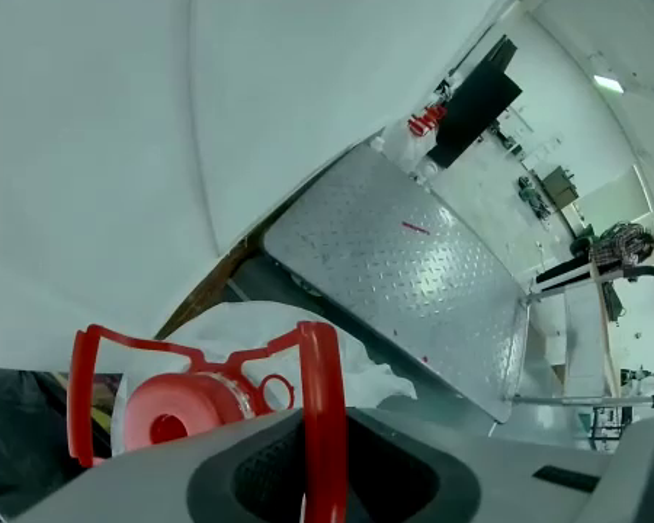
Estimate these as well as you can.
The distance between the lens and the spot at pixel x=478, y=167 is 104.0 inches.
The camera sees the spot at pixel x=409, y=156 at a depth of 47.4 inches.
Looking through the camera, the spot at pixel x=481, y=284 is about 30.1 inches away.
From the spot at pixel x=207, y=288 to the spot at pixel x=478, y=167 it is 136.8 inches.
The spot at pixel x=410, y=111 is farther from the camera than the spot at pixel x=432, y=369 by 30.1 inches.
The Euclidean distance from the spot at pixel x=481, y=284 to the spot at pixel x=410, y=247 measures 14.5 inches.
